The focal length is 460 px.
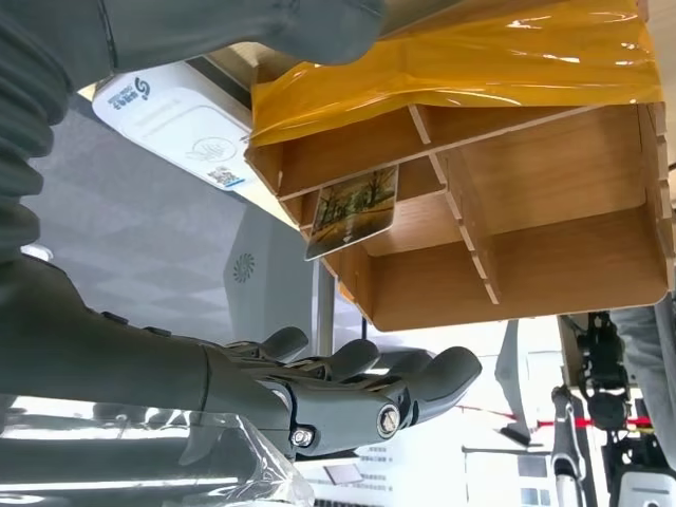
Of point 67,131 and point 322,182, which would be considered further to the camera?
point 67,131

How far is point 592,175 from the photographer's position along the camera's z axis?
26.9cm

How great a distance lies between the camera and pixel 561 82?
19.2cm

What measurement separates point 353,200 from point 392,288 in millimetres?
119

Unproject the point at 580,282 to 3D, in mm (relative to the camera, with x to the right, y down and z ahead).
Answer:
(151, 18, 282)

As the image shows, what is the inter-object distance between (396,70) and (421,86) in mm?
16

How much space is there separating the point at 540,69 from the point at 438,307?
178mm

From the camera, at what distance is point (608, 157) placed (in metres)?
0.258

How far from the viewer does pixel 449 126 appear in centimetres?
22.4

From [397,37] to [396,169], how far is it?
65 mm

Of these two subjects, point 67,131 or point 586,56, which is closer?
point 586,56

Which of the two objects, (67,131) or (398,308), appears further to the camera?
(67,131)

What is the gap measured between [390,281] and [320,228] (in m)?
0.116

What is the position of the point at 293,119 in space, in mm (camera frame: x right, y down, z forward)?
(-24, -71, 245)

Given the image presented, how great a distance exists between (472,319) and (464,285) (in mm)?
25

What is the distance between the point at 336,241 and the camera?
9.52 inches

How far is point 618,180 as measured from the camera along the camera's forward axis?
26.8cm

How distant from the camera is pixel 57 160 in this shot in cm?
184.0

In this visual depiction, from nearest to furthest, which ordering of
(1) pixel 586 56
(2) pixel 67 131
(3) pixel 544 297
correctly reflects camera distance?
1. (1) pixel 586 56
2. (3) pixel 544 297
3. (2) pixel 67 131

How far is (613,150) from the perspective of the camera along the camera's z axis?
0.254 m

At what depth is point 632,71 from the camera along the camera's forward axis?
0.185 meters

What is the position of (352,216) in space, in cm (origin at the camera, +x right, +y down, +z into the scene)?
(0.8, -2.0, 24.8)

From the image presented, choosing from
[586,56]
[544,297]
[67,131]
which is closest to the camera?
[586,56]
